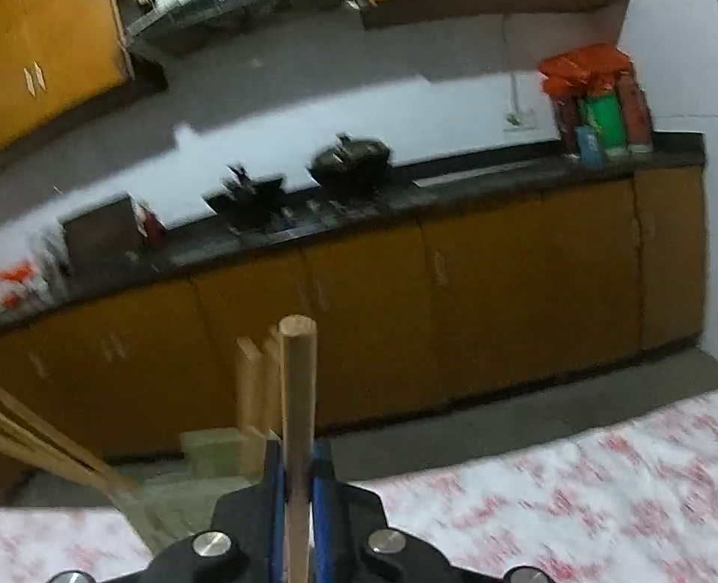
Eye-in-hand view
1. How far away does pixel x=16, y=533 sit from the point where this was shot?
42.6 cm.
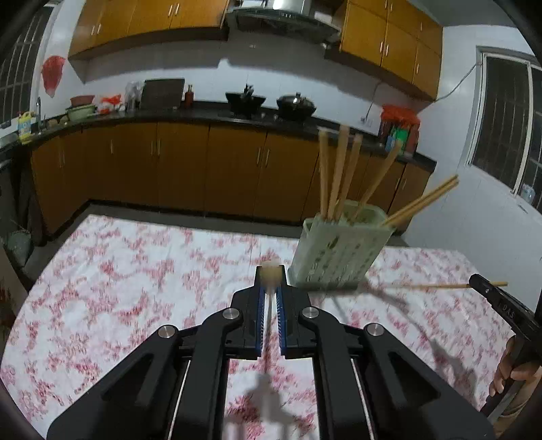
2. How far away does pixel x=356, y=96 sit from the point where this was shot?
166.1 cm.
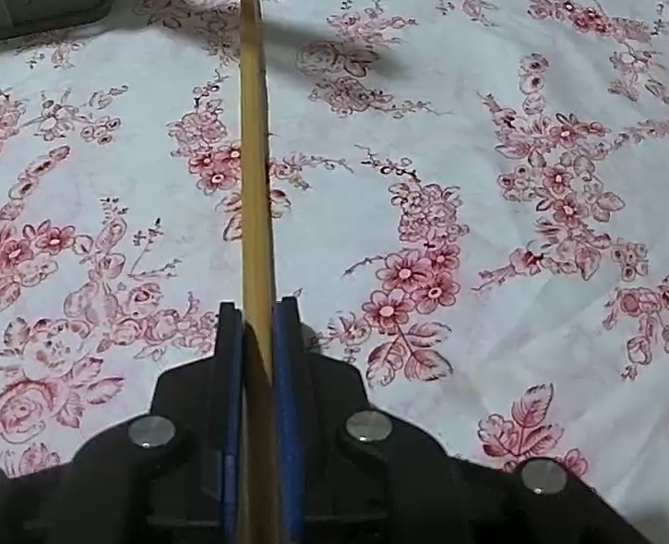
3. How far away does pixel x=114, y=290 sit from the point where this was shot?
14.0 cm.
